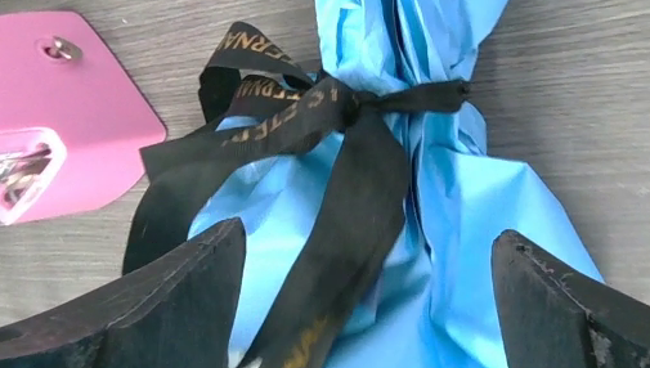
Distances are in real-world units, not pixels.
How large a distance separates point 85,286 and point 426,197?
314 mm

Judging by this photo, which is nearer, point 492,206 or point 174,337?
point 174,337

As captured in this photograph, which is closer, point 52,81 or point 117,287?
point 117,287

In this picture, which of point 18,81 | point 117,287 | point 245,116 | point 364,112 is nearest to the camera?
point 117,287

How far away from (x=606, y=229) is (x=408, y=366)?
12.8 centimetres

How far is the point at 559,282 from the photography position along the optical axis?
0.098 meters

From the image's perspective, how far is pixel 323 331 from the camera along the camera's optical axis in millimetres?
183

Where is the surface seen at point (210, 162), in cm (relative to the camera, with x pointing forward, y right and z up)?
(21.5, -4.3, 0.8)

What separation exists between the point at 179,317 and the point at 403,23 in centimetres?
12.5

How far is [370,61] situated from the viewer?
185 mm

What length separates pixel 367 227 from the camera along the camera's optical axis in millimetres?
181

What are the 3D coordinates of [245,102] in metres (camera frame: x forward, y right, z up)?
(0.237, -0.033, 0.034)

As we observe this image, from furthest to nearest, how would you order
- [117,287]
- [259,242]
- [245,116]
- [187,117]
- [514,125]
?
[187,117], [514,125], [245,116], [259,242], [117,287]

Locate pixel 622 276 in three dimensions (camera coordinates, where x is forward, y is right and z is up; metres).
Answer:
(0.250, 0.140, -0.043)

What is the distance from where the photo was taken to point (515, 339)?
12.0 cm

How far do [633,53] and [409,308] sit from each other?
146 millimetres

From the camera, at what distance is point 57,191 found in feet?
1.083

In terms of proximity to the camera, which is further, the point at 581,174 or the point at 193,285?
the point at 581,174

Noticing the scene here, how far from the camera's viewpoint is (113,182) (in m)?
0.359

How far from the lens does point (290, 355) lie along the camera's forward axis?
0.622 feet

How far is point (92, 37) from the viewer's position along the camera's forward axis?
0.353 metres

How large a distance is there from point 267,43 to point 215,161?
0.203 ft
